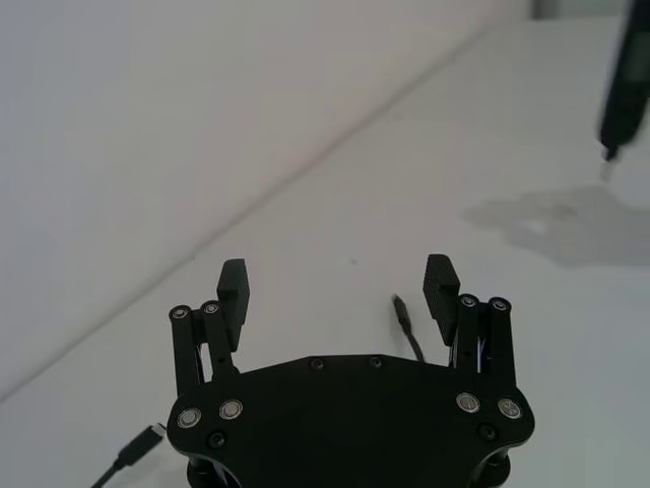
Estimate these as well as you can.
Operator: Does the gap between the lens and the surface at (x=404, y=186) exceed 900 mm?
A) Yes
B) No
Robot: B
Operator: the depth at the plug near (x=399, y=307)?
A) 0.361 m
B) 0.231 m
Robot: A
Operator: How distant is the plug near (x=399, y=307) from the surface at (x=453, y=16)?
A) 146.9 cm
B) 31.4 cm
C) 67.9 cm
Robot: C
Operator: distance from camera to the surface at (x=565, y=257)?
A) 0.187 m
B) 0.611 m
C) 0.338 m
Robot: C
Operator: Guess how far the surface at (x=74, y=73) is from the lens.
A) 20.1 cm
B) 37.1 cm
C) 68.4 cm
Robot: B
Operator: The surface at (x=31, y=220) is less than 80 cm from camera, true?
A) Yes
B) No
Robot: A
